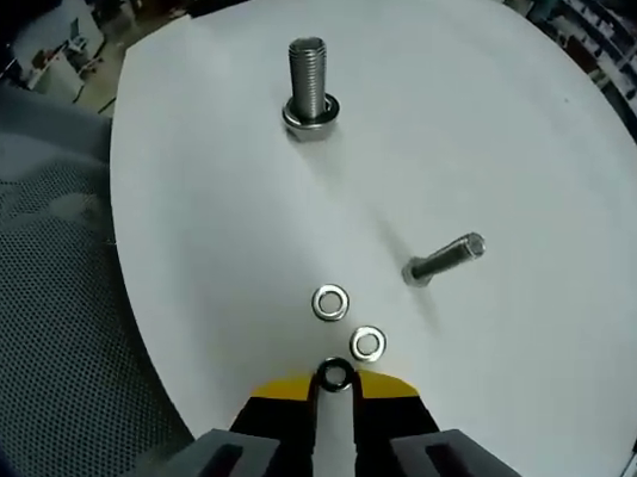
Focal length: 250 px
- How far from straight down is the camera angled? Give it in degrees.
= 18
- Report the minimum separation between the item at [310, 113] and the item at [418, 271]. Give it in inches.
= 3.6
